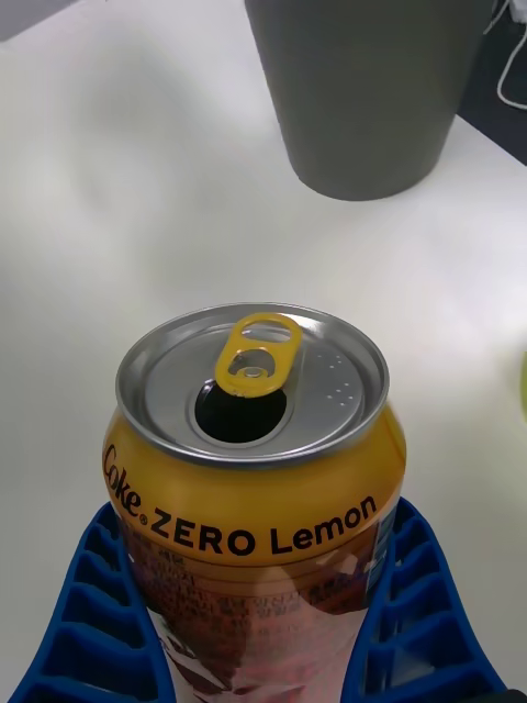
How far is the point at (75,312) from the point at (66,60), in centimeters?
approx. 46.2cm
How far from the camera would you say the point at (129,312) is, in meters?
approx. 0.426m
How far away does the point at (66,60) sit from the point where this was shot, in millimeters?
approx. 642mm
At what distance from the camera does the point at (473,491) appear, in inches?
approx. 12.0in
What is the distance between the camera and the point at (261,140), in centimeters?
approx. 49.7cm
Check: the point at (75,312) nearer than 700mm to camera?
yes
